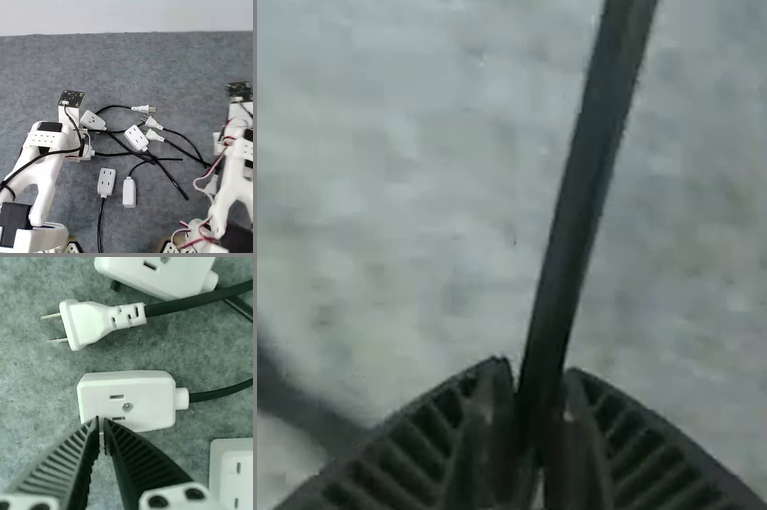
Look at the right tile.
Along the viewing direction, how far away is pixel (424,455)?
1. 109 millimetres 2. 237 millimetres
1. 109 millimetres
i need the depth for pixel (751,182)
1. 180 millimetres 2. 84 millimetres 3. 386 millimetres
1. 180 millimetres
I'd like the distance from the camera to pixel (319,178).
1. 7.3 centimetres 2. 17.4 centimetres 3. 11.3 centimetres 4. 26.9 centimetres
2. 17.4 centimetres
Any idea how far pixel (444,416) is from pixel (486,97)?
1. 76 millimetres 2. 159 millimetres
1. 76 millimetres
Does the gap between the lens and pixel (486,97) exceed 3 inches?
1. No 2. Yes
2. Yes
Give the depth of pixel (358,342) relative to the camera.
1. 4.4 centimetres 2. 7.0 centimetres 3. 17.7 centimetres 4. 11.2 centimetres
3. 17.7 centimetres
